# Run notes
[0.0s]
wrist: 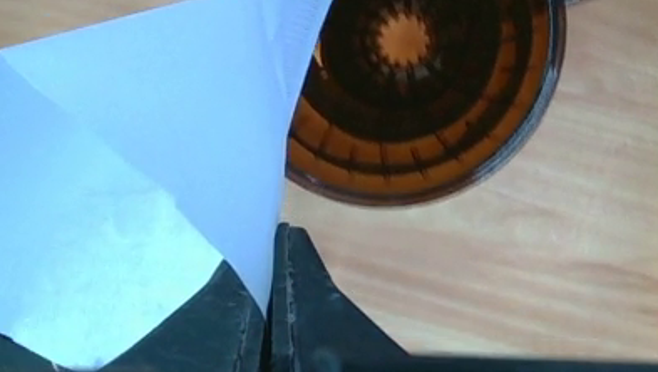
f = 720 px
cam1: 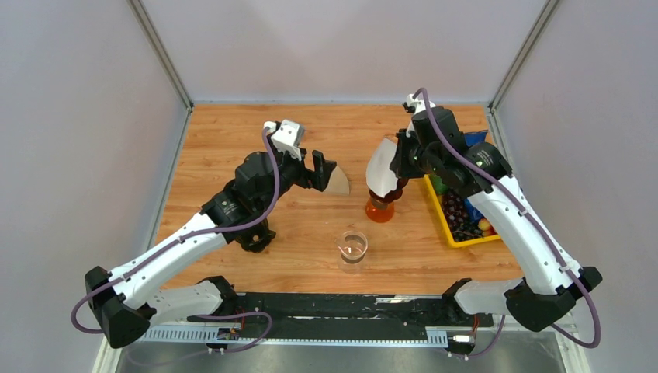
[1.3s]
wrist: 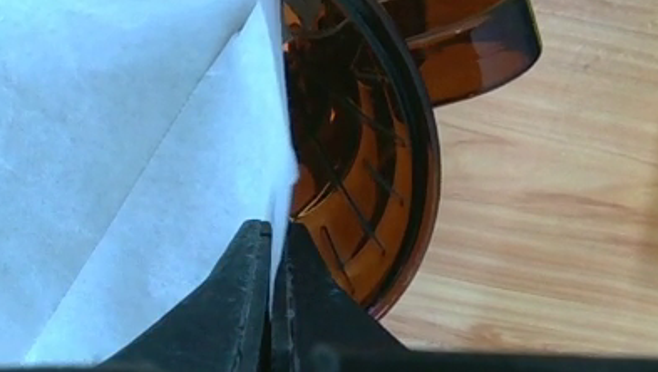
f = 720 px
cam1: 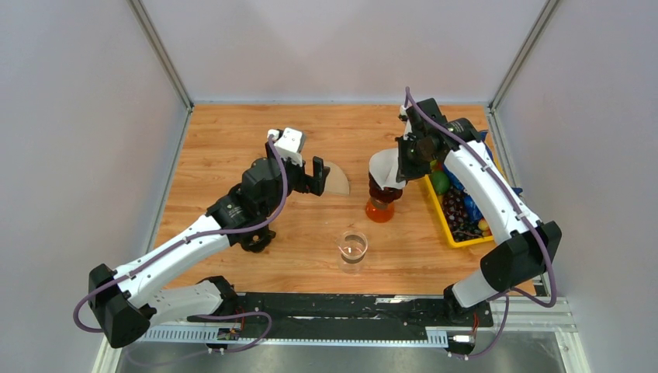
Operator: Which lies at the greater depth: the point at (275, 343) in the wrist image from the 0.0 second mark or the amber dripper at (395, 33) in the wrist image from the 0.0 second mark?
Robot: The amber dripper at (395, 33) in the wrist image from the 0.0 second mark is farther.
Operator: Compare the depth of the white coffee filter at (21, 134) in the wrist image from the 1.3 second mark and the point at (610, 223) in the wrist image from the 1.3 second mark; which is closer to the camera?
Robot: The white coffee filter at (21, 134) in the wrist image from the 1.3 second mark, it seems.
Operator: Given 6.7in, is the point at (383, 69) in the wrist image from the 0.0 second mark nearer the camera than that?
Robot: Nope.
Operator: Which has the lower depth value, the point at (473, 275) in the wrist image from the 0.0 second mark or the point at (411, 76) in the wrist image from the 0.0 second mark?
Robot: The point at (411, 76) in the wrist image from the 0.0 second mark.
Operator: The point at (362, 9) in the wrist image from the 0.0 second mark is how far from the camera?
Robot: It's 10.9in away.
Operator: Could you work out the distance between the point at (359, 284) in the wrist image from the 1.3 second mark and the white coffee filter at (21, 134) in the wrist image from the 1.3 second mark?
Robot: Best guess: 2.7in.
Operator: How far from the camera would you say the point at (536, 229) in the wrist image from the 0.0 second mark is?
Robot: The camera is 16.7in from the point at (536, 229) in the wrist image from the 0.0 second mark.
